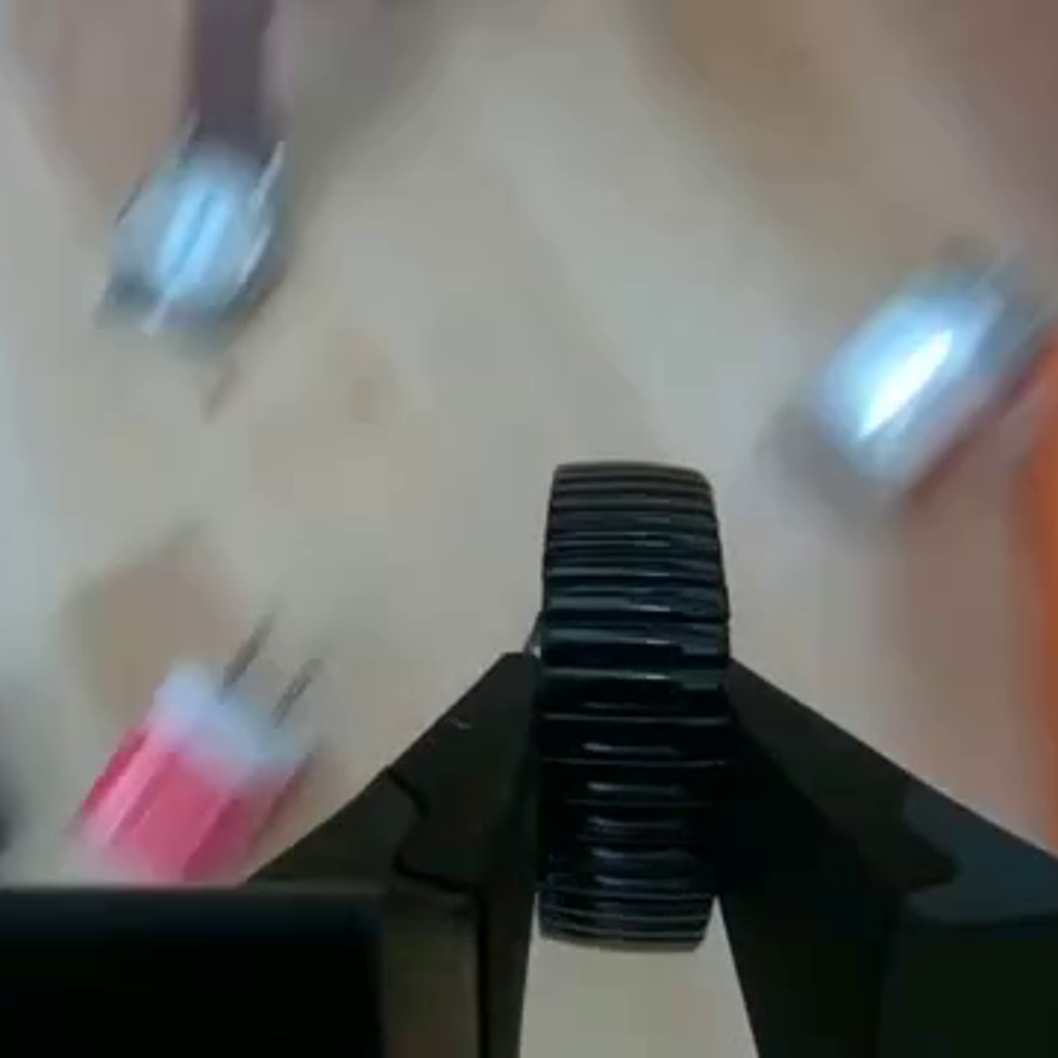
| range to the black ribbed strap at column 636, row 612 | 96 millimetres. |
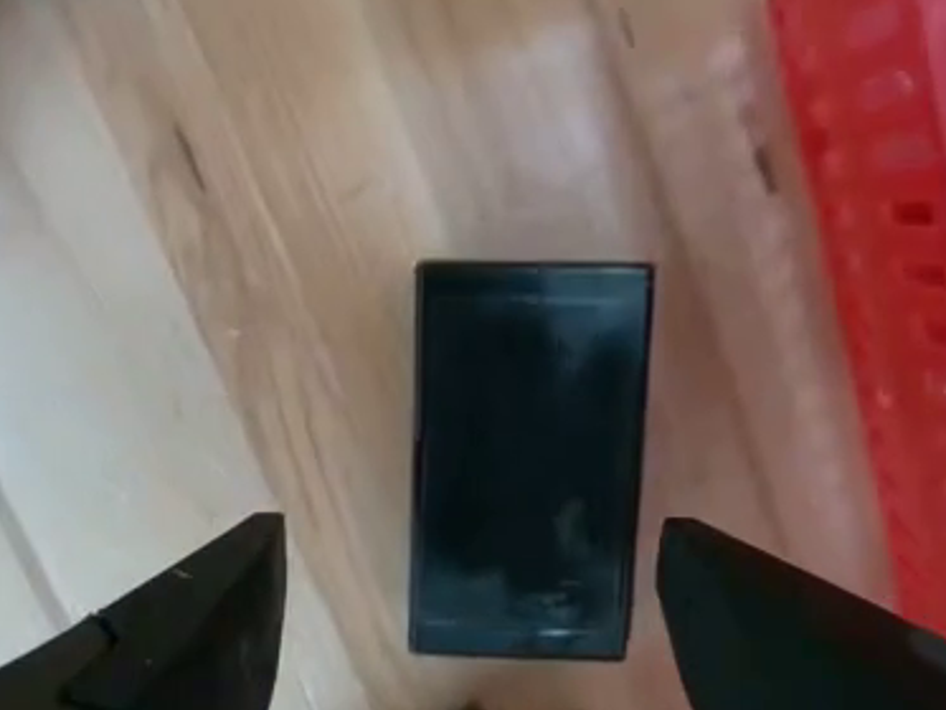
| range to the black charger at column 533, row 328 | 119 millimetres. |
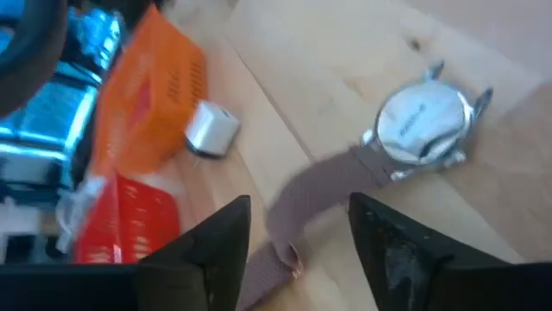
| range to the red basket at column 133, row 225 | 211 millimetres. |
